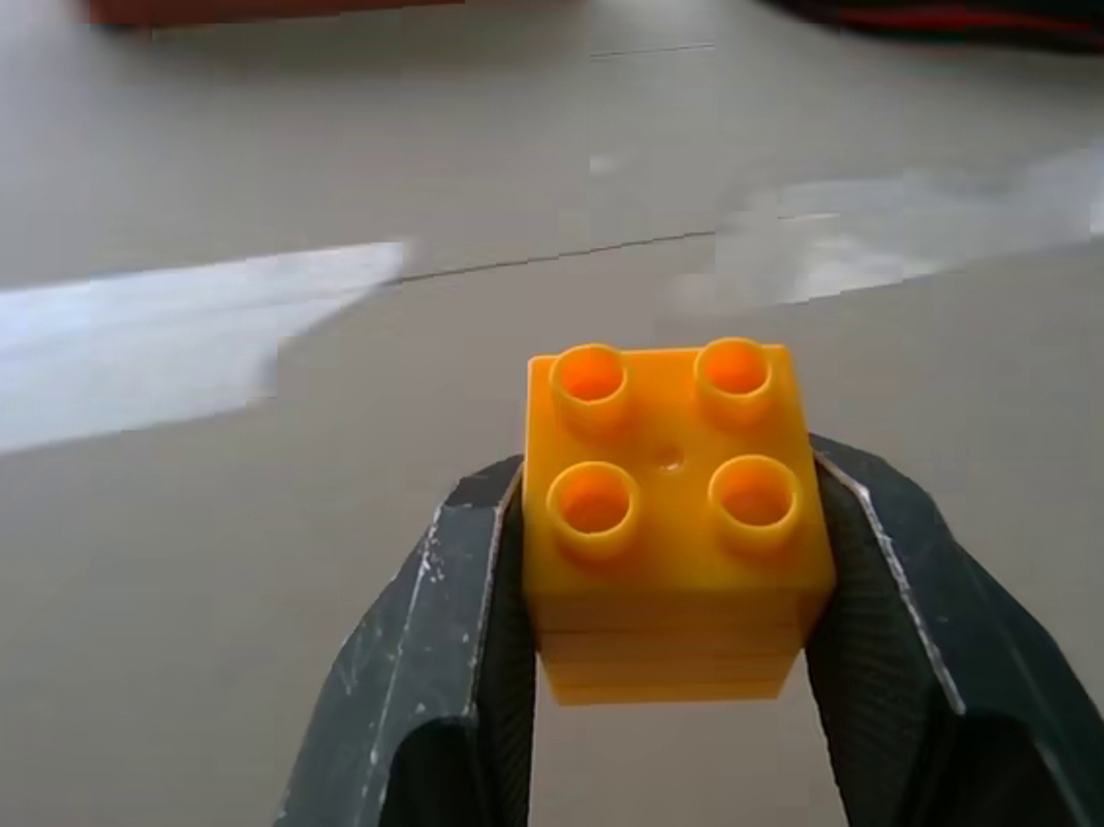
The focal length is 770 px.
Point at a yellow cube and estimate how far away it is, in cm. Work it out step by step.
Location: (673, 519)
Endpoints: (526, 528), (823, 516)
Size in the image = √((823 - 526)² + (528 - 516)²) = 297 px
Physical size ≈ 3.1 cm
Distance from the camera = focal length × physical size / size in the image = 770 × 3.1 / 297 = 8.0 cm
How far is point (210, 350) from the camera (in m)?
0.195
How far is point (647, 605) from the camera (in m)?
0.078
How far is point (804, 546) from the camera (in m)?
0.078
